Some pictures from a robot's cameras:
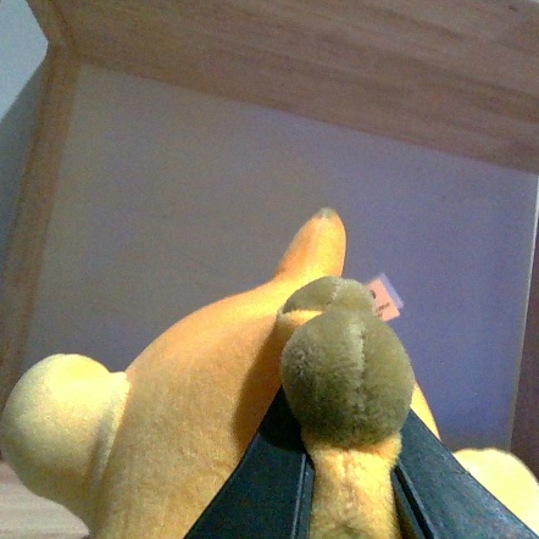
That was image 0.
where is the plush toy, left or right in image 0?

left

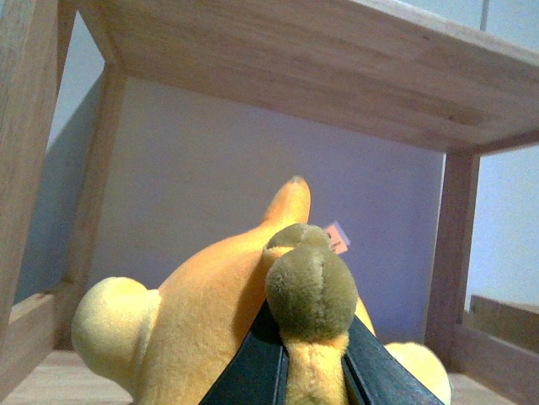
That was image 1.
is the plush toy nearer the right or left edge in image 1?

left

